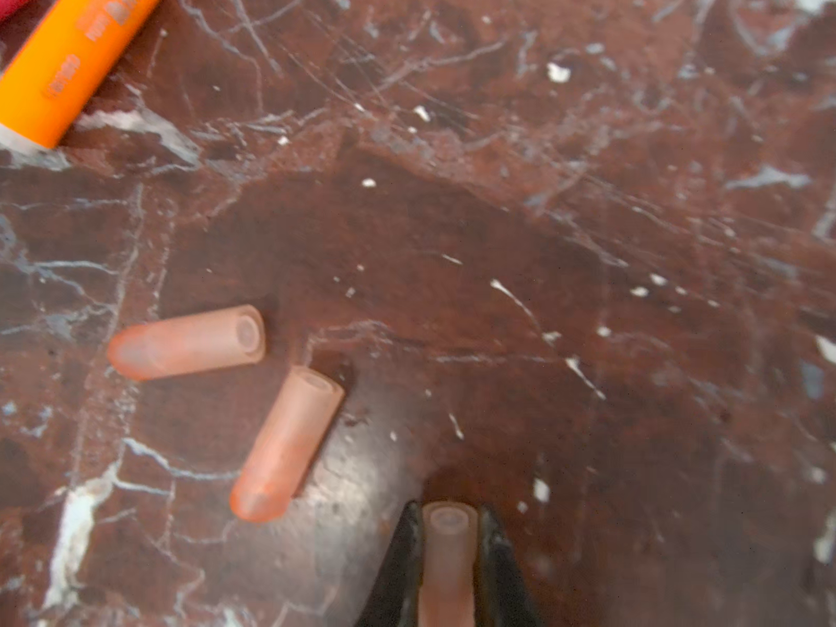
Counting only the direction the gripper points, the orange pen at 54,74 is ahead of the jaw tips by 0.065 meters.
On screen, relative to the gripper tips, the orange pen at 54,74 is higher.
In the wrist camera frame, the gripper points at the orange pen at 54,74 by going up.
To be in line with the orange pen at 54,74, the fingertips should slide 0.115 meters left.
